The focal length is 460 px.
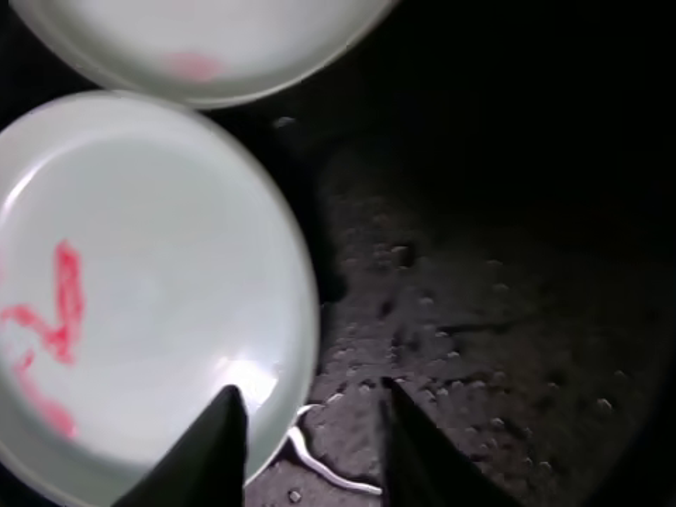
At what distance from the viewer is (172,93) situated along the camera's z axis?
0.188 m

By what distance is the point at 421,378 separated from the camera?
187mm

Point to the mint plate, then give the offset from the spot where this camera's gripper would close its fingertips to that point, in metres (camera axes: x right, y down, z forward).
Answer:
[119,282], offset (-0.092, -0.021, 0.107)

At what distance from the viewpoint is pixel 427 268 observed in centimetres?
18.3

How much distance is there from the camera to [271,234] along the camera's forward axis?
18.6 cm

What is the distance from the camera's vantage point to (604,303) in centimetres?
17.5

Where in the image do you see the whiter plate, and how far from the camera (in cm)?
(203,41), 18.1 cm

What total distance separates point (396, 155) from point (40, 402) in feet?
0.687

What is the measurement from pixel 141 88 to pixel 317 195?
9.0cm

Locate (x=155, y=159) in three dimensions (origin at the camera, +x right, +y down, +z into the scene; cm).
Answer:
(-8.0, -4.1, 19.2)

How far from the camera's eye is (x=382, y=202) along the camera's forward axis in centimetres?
18.3

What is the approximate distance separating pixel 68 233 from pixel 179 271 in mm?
60

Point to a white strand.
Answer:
(316, 465)

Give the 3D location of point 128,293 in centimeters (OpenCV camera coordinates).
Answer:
(-9.6, 1.8, 20.2)

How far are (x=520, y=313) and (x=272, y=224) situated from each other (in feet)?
0.334

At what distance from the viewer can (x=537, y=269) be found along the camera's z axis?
17.7 cm

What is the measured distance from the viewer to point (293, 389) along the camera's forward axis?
18.8 centimetres
